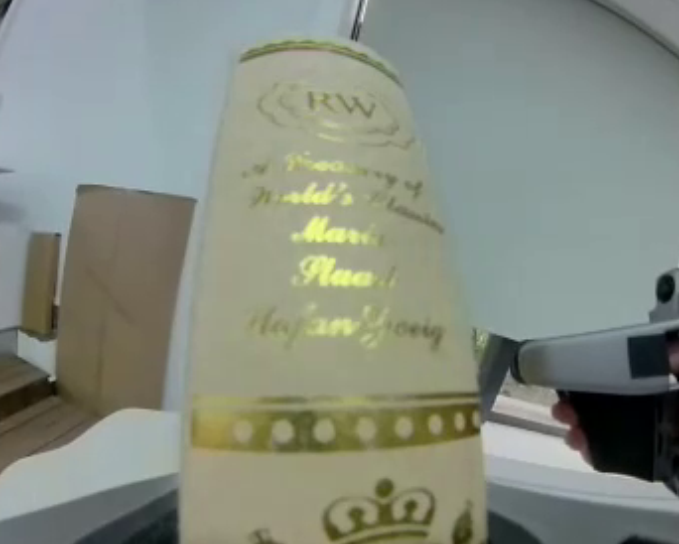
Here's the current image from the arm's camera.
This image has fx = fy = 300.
the surface at (x=116, y=473) camera depth	41.9 centimeters
Euclidean the surface at (x=94, y=282)–the surface at (x=116, y=473)	86.2 centimeters
depth reading for the surface at (x=100, y=409)	93.7 centimeters
Euclidean distance the surface at (x=100, y=409) to the surface at (x=507, y=318)	173.3 centimeters
